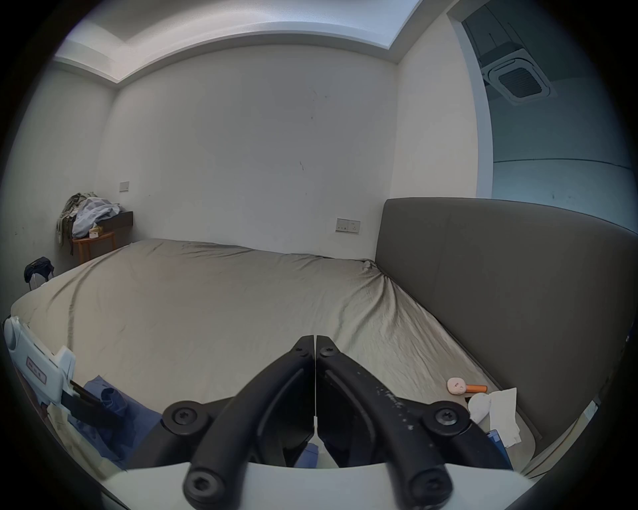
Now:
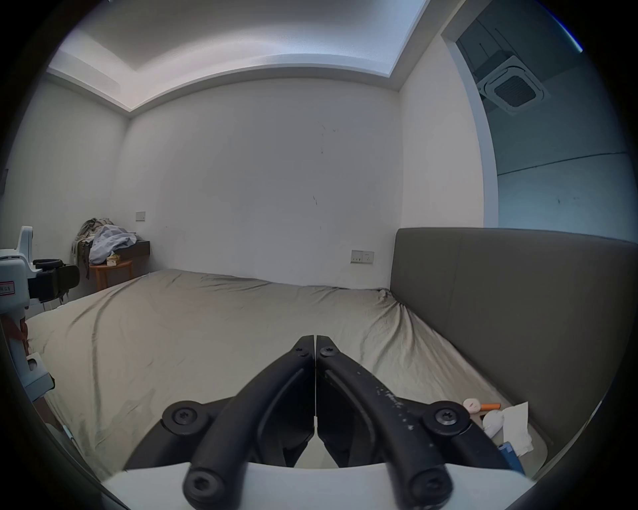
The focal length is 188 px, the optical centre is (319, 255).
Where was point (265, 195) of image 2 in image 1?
[250, 160]
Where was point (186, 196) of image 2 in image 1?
[170, 163]
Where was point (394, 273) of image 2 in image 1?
[380, 245]
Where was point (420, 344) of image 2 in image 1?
[403, 316]
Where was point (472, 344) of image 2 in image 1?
[458, 320]
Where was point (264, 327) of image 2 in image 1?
[240, 292]
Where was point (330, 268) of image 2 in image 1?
[314, 236]
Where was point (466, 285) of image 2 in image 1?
[453, 257]
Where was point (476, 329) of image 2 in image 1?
[463, 304]
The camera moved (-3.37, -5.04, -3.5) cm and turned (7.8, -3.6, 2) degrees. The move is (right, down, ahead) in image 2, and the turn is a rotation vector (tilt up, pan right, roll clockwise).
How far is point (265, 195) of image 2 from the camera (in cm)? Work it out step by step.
Match in image 1: (250, 160)
Lens distortion: too large to triangulate
Depth by eye ≈ 134.2 cm
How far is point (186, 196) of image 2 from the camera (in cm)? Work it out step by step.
Match in image 1: (170, 163)
Lens distortion: too large to triangulate
Depth by eye ≈ 132.1 cm
